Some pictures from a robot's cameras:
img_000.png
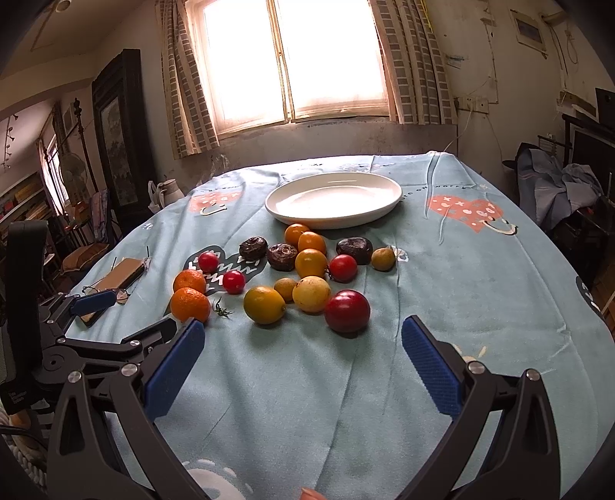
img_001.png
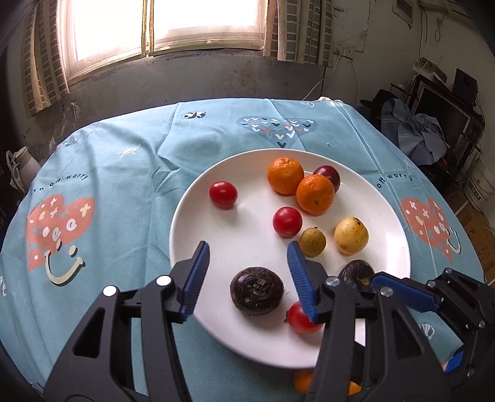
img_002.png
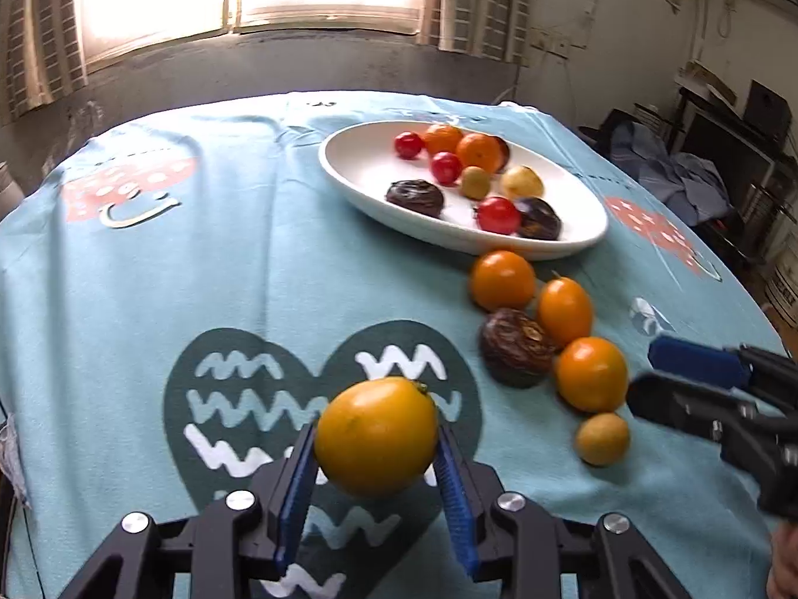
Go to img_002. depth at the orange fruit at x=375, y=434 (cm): 9.8
